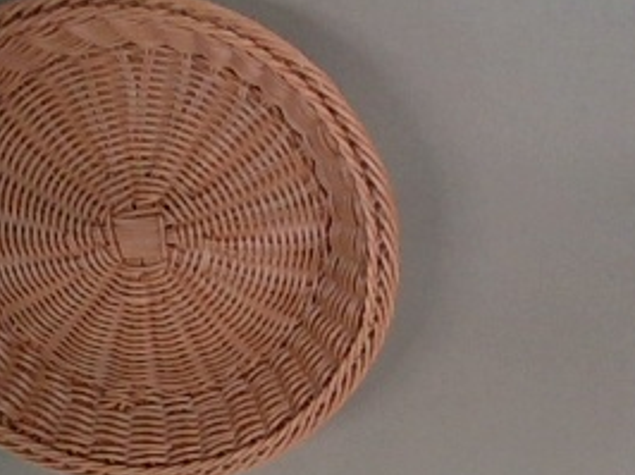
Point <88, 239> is 0.6 in above the table.
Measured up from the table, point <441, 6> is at 0.0 in.
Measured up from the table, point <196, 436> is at 1.6 in.
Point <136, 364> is 0.6 in above the table.
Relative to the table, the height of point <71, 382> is 0.8 in.
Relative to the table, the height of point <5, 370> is 1.2 in.
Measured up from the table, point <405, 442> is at 0.0 in.
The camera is 20.3 in above the table.
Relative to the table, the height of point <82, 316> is 0.6 in.
